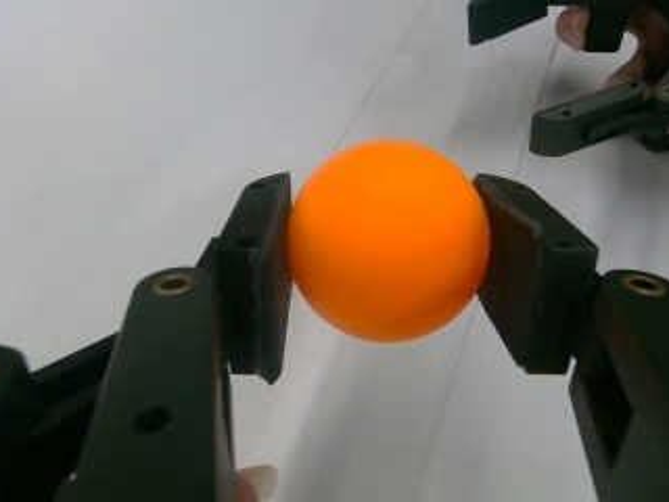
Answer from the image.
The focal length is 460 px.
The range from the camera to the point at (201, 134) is 22.7 centimeters.
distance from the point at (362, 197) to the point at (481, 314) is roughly 14.3 centimeters
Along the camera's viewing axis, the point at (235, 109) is 23.9 centimeters out.
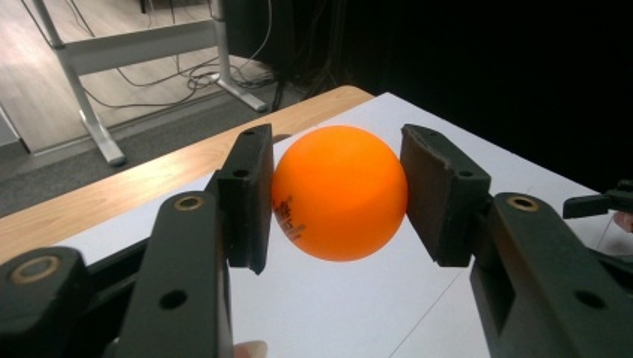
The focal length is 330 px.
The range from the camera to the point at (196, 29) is 175.1 centimeters.
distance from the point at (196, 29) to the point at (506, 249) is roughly 200.2 centimeters
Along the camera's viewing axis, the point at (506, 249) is 6.7 centimeters out.
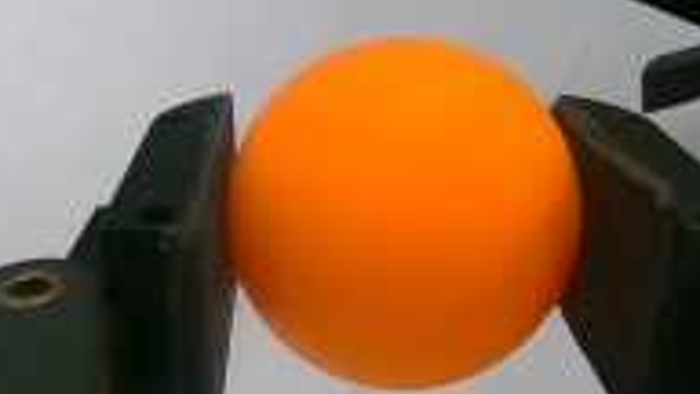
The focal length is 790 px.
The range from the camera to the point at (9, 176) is 31.5 centimeters.
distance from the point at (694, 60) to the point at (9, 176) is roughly 28.4 centimeters
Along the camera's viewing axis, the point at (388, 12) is 43.6 centimeters out.
